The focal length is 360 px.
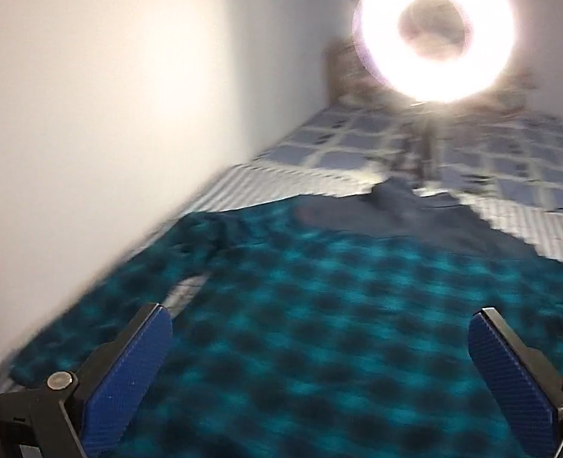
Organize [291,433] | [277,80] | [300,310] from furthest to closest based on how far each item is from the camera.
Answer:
1. [277,80]
2. [300,310]
3. [291,433]

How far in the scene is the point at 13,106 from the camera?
1.333 ft

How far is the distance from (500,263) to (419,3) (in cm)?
53.4

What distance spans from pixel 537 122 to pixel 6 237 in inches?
62.69

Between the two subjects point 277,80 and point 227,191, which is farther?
point 277,80

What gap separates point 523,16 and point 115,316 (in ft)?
5.958

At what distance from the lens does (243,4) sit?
81.1 centimetres

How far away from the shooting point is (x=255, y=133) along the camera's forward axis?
3.299ft

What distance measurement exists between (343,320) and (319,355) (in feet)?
0.183

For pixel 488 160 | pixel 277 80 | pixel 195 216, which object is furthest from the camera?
pixel 277 80

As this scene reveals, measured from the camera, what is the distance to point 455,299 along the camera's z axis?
0.397 metres

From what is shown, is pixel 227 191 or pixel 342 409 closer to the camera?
pixel 342 409

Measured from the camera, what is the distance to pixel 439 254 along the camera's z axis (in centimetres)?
47.4

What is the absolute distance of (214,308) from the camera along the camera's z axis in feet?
1.390

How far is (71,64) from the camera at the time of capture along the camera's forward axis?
47.5cm

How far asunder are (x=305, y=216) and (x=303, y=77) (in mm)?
793

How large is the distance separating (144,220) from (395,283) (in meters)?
0.518

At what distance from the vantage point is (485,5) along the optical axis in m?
0.520

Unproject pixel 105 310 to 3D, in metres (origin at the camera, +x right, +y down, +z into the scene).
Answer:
(-0.248, 0.117, 0.454)

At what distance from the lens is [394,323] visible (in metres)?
0.379

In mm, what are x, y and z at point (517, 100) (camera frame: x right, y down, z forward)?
(847, -452, 1031)

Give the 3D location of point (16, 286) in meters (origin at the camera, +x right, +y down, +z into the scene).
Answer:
(-0.437, 0.104, 0.468)
